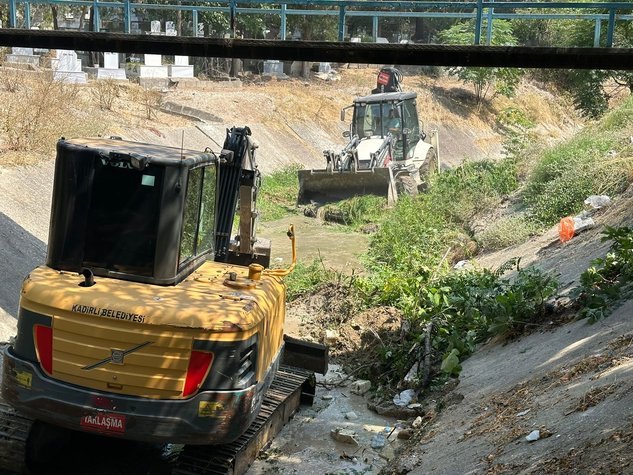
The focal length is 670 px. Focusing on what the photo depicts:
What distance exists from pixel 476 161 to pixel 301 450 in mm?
17091

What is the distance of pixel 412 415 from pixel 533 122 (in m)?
20.9

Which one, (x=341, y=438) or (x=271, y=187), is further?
(x=271, y=187)

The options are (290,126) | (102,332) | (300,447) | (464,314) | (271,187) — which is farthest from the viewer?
(290,126)

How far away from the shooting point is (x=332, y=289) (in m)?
10.9

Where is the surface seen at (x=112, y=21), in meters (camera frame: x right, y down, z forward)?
(-13.35, -14.10, 43.44)

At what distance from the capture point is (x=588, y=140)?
15102 mm

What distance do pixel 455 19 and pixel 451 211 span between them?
41757 millimetres

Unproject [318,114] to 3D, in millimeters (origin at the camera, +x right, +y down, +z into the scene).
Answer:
(84, -6068, 32938)

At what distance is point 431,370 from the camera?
7.98 metres

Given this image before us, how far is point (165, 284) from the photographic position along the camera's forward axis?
548 centimetres

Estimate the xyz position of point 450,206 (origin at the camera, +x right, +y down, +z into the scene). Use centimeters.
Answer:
(322, -75, 1600)

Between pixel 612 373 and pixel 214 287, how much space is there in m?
3.44

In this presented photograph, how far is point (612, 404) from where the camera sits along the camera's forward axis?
5.06 m

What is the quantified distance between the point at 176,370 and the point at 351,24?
51488 millimetres

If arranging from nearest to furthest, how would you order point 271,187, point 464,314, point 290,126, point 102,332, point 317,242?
point 102,332 < point 464,314 < point 317,242 < point 271,187 < point 290,126

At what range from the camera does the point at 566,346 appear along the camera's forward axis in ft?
22.5

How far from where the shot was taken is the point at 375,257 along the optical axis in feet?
43.8

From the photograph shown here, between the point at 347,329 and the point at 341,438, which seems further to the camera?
the point at 347,329

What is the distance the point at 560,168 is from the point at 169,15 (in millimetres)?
33910

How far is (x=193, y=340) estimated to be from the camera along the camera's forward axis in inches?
195

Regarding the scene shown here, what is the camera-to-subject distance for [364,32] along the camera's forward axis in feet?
182

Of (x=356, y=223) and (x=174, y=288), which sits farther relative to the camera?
(x=356, y=223)
